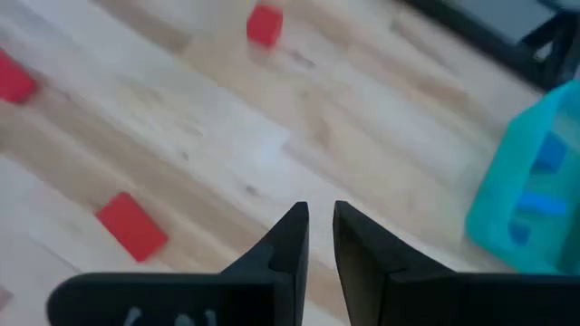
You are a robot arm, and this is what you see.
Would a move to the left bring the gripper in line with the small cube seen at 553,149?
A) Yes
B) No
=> B
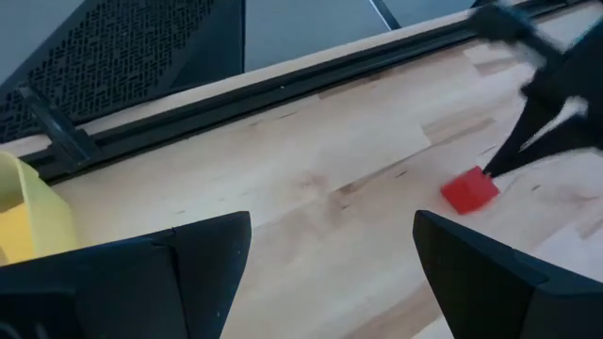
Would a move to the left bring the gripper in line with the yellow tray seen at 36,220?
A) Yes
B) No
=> A
